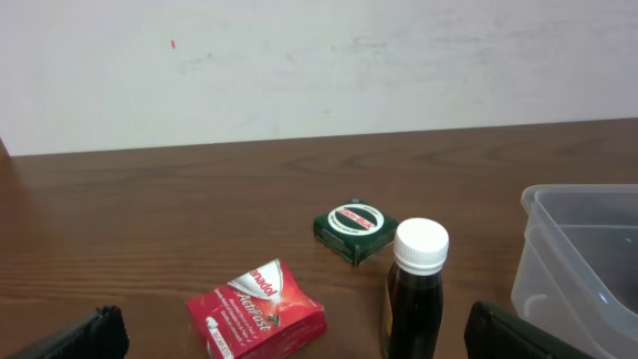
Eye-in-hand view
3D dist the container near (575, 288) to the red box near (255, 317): 0.202 m
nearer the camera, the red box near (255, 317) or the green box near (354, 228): the red box
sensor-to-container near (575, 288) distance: 0.208 m
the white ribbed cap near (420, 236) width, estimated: 0.029 m
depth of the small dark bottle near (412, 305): 0.217 m
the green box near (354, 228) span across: 0.064 m
